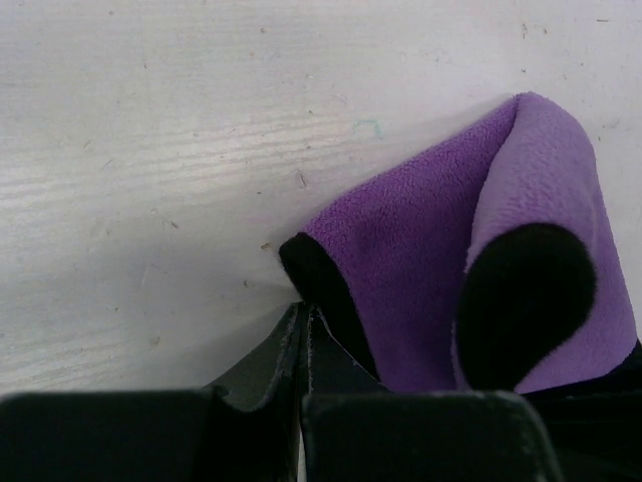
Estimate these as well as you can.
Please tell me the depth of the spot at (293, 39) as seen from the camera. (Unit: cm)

It's 14.9 cm away.

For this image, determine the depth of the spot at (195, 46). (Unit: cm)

That's 13.6 cm.

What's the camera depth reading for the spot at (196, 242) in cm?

Approximately 13.7 cm.

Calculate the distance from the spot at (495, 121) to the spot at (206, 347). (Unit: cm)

It's about 15.8 cm.

